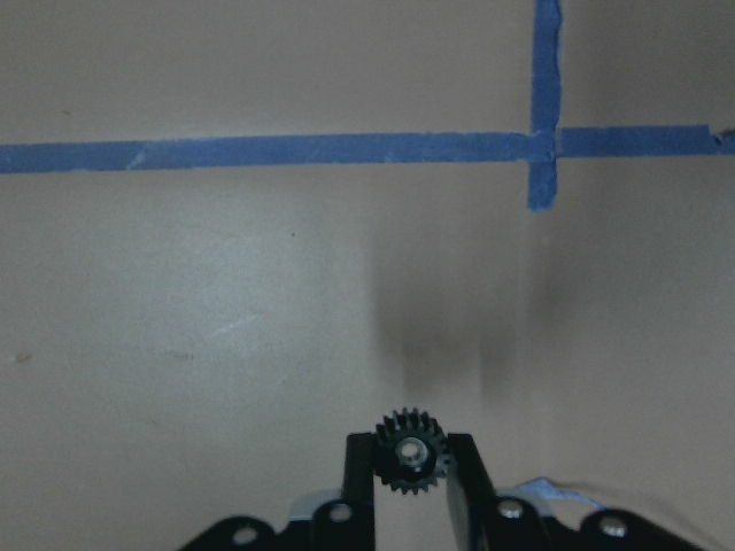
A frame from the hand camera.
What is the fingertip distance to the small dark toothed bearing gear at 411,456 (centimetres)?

It measures 1.5 cm.

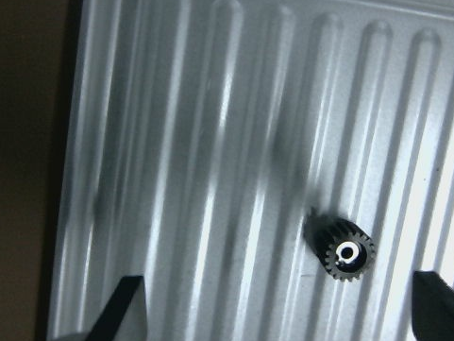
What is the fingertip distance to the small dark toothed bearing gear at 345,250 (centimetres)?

It measures 3.3 cm.

